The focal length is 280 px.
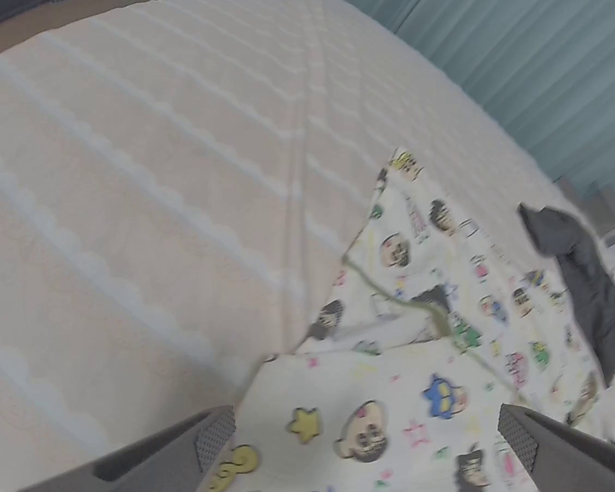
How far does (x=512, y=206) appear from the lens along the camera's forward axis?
54.4 cm

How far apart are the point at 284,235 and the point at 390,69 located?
2.094 ft

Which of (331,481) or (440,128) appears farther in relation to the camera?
(440,128)

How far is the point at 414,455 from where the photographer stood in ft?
0.563

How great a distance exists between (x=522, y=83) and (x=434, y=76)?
65.6cm

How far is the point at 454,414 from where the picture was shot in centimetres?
20.5

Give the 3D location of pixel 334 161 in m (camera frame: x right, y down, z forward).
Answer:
(0.029, -0.099, 0.325)

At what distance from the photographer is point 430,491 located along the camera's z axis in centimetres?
15.7

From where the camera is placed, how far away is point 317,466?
0.473 ft

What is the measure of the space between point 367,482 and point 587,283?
2.202 ft

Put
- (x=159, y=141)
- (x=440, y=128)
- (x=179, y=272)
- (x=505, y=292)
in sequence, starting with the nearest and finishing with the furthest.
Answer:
1. (x=179, y=272)
2. (x=159, y=141)
3. (x=505, y=292)
4. (x=440, y=128)

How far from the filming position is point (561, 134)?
3.630 feet

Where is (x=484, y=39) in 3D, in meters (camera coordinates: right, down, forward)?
(0.762, -0.995, 0.985)

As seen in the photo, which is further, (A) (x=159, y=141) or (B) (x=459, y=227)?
(B) (x=459, y=227)

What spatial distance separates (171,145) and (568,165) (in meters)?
1.986

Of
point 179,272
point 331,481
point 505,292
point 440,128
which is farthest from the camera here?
point 440,128

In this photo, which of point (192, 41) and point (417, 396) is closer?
point (417, 396)

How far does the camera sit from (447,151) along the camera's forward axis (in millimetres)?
515

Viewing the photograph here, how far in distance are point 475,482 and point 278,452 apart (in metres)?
0.191

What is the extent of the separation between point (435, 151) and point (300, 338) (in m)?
0.449

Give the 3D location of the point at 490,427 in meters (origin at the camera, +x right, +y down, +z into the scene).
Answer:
(0.177, 0.183, 0.209)

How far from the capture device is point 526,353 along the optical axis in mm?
288

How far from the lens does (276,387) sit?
0.508 ft
